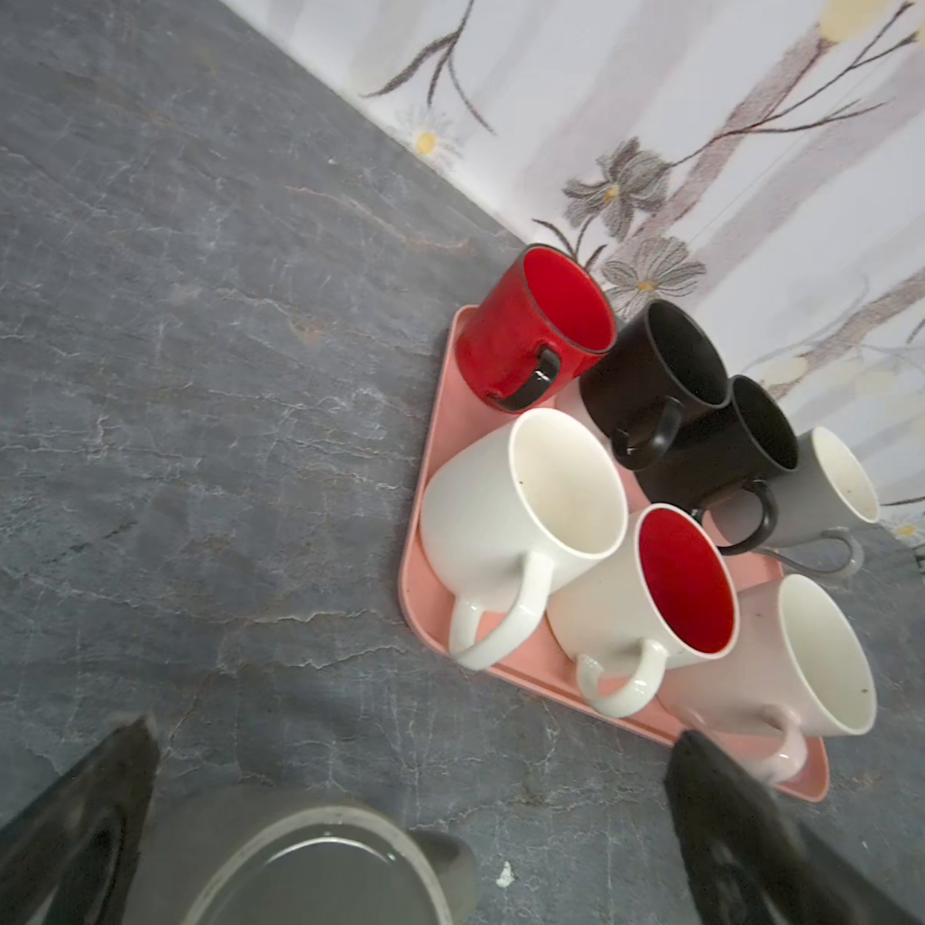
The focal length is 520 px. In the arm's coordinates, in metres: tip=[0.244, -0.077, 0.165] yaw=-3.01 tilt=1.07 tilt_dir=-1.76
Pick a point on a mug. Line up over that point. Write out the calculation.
Mug: pixel (317, 866)
Going straight down, the gripper lands at: (212, 767)
Gap right in the picture ≈ 0.004 m
Gap up in the picture ≈ -0.021 m
Picture right, in the arm's axes = (cos(yaw), sin(yaw)) = (cos(-3.01), sin(-3.01)) = (-0.991, -0.131)
Picture up, in the arm's axes = (-sin(yaw), cos(yaw)) = (0.131, -0.991)
Move = gap right * picture right + gap up * picture up = 0.004 * (-0.991, -0.131) + (-0.021) * (0.131, -0.991) = (-0.007, 0.020) m
Target = tip + move = (0.244, -0.077) + (-0.007, 0.020) = (0.237, -0.057) m
Distance to move = sqrt((-0.007)^2 + 0.020^2) = 0.021 m
Lined up before moving (within 0.02 m)? 0.021 >= 0.02, so no
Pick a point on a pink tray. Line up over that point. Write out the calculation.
Pink tray: pixel (432, 448)
Going straight down, the gripper lands at: (212, 767)
Gap right in the picture ≈ 0.113 m
Gap up in the picture ≈ 0.175 m
Picture right, in the arm's axes = (cos(yaw), sin(yaw)) = (cos(-3.01), sin(-3.01)) = (-0.991, -0.131)
Picture up, in the arm's axes = (-sin(yaw), cos(yaw)) = (0.131, -0.991)
Move = gap right * picture right + gap up * picture up = 0.113 * (-0.991, -0.131) + 0.175 * (0.131, -0.991) = (-0.089, -0.188) m
Target = tip + move = (0.244, -0.077) + (-0.089, -0.188) = (0.155, -0.265) m
Distance to move = sqrt((-0.089)^2 + (-0.188)^2) = 0.208 m
Lined up before moving (within 0.02 m)? 0.208 >= 0.02, so no
